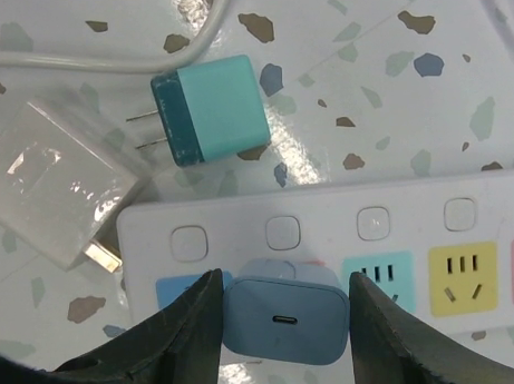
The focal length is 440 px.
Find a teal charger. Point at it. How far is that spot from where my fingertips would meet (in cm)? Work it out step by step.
Where the fingertips would meet: at (286, 283), depth ≈ 14.9 cm
Teal charger: at (209, 101), depth ≈ 19.0 cm
Ahead = object depth − fingertip depth = 19.0 − 14.9 = 4.1 cm
Right of the fingertips ≈ -3.4 cm
Down from the fingertips ≈ -7.4 cm
Total distance = √(ahead² + right² + down²) = √(4.1² + (-3.4)² + (-7.4)²) = 9.1 cm
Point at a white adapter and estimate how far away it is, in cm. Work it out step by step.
Position in the image: (55, 185)
Edges: (28, 243), (100, 142)
Span in the image = √((100 − 28)² + (243 − 142)²) = 124 px
Actual span ≈ 5.4 cm
Distance from the camera = focal length × actual span / span in the image = 440 × 5.4 / 124 = 19.2 cm
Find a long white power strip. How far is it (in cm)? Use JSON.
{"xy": [486, 250], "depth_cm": 20.9}
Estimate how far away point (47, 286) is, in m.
0.218
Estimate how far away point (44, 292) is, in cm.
21.8
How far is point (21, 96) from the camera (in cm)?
20.5
